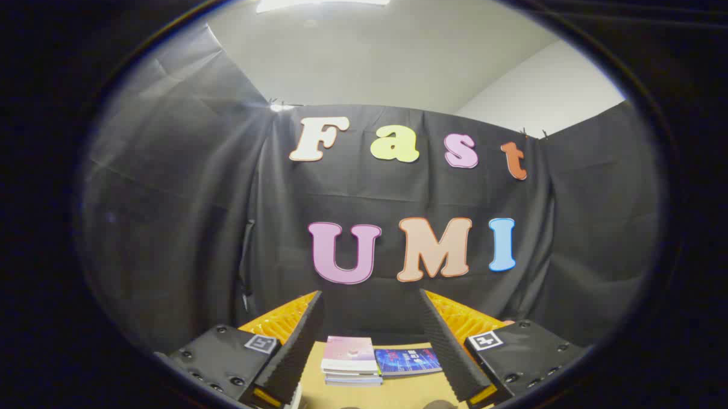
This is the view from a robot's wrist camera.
For this image, determine the depth of the surface at [489, 180]. (in centimetres)
approximately 92.5 centimeters
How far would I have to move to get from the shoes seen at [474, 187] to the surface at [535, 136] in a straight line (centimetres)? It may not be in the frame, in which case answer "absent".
absent
Tell me the distance from the viewpoint to the blue book. (in centimetres)
It may not be in the frame, in which case answer "absent".
approximately 44.8 centimeters
Let me know whether the surface at [461, 286] is farther from the camera than 180 centimeters. (Y/N)
N
is there a pink cover here
(Y/N)
Y
